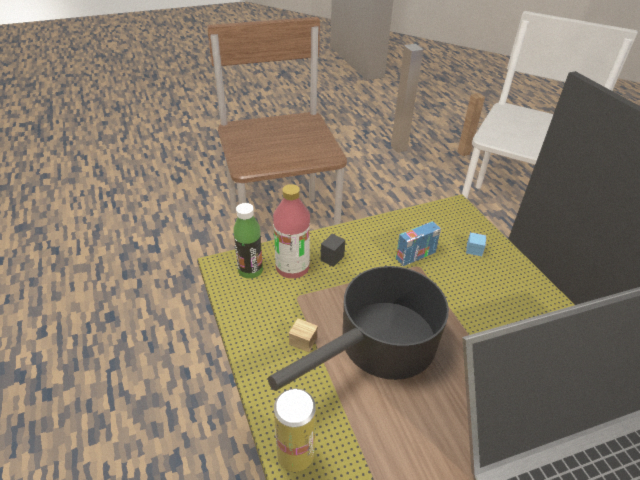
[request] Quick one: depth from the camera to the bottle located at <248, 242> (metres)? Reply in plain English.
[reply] 0.918 metres or so.
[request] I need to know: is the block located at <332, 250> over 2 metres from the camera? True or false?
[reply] False.
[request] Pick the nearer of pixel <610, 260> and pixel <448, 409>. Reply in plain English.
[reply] Pixel <448, 409> is nearer the lens.
